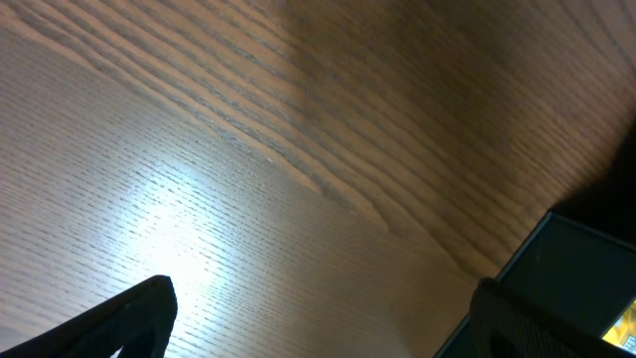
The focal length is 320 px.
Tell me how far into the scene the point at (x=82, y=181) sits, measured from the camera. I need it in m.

0.204 meters

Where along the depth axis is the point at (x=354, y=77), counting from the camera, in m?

0.212 meters

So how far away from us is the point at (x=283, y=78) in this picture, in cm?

20.5 centimeters

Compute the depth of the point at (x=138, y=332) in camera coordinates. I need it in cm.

7.9 centimeters

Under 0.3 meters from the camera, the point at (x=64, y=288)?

yep

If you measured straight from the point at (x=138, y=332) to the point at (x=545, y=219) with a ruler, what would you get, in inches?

11.5 inches

